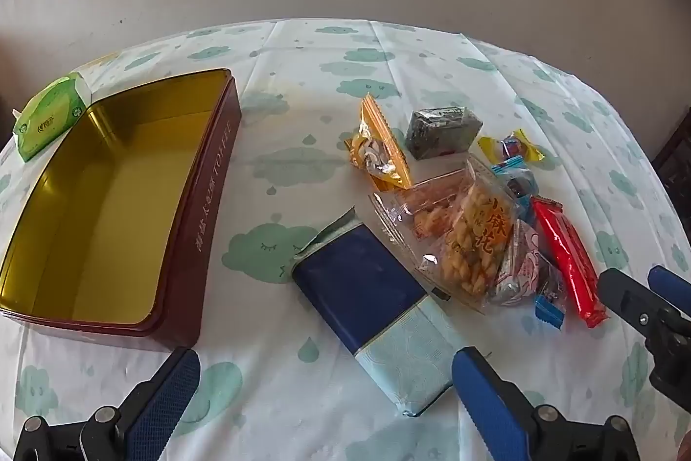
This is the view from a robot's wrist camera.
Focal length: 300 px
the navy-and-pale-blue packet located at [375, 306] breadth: 5.4 centimetres.
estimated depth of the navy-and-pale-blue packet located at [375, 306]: 16.0 centimetres.
